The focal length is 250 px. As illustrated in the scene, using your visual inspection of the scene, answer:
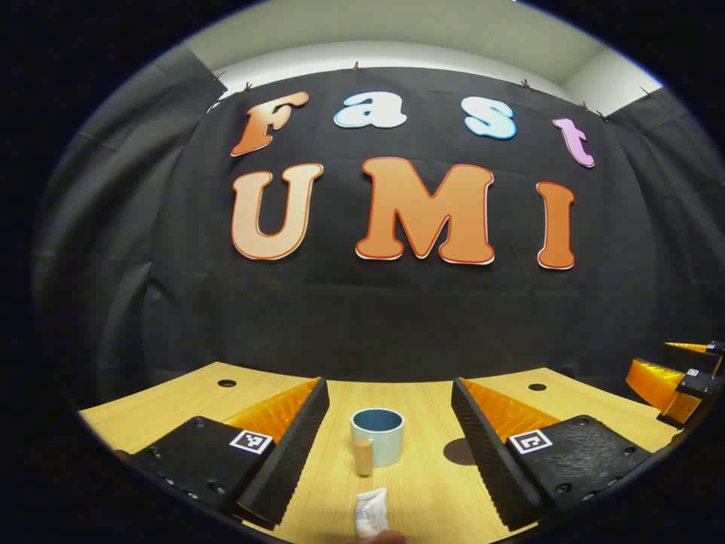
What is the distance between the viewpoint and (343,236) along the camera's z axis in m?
0.660

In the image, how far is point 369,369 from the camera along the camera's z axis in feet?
2.101

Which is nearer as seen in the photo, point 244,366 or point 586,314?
point 586,314

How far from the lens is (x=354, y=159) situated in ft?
2.186

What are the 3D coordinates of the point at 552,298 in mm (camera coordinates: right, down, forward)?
(531, 81, 522)

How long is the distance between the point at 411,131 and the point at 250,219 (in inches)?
23.81

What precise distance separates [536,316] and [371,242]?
0.523 meters

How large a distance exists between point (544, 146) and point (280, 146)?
0.875 metres

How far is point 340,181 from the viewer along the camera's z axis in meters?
0.666

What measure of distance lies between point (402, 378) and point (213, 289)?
670 millimetres

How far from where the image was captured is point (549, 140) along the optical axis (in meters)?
0.498

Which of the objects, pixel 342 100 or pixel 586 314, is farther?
pixel 342 100

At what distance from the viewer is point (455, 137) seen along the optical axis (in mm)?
644

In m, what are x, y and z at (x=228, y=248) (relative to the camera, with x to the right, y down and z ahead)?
(-0.429, -0.084, 0.684)

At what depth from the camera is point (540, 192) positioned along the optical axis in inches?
20.57

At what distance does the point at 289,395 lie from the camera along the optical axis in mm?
101

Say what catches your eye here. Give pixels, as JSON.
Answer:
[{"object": "cup", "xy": [377, 436]}, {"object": "table", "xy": [424, 483]}, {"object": "toothpaste", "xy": [371, 514]}]
